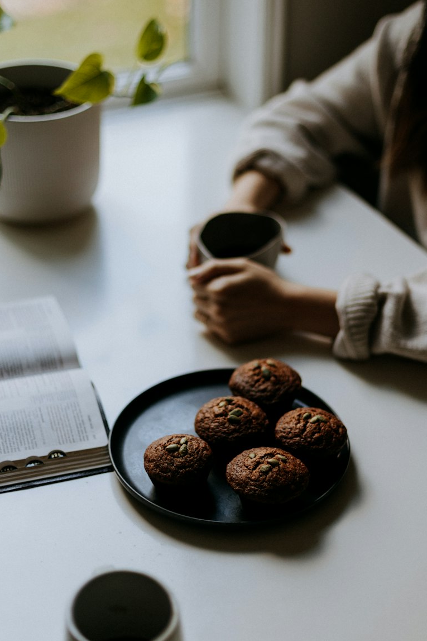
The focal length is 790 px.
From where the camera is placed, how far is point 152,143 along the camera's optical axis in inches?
54.2

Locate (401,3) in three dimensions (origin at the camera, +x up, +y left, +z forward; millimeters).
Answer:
(594, -351, 1462)

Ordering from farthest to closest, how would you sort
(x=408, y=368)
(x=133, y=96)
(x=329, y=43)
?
(x=329, y=43) → (x=133, y=96) → (x=408, y=368)

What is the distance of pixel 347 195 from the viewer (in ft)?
4.10

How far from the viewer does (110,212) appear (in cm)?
119

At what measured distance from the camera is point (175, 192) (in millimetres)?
1241

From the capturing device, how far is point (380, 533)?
71cm

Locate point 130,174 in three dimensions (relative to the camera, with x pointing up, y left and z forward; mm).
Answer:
(240, 136, 1289)

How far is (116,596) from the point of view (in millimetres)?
549

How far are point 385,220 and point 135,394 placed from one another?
0.52 m

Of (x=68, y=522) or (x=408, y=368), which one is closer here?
(x=68, y=522)

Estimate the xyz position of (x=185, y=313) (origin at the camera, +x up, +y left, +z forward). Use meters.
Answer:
(0.01, 0.04, 0.99)

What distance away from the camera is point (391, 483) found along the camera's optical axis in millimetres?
764

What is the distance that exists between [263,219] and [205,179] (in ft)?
0.90

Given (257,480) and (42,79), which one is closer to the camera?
(257,480)

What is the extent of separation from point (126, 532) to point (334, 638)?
7.9 inches

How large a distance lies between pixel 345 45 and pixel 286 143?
376mm

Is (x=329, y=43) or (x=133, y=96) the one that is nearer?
(x=133, y=96)

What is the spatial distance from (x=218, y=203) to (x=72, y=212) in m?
0.22

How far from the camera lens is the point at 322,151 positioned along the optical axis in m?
1.27

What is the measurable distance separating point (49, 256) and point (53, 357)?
0.76 feet

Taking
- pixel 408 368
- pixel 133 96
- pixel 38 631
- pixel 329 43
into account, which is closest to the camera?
pixel 38 631

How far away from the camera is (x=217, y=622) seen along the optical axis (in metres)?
0.64
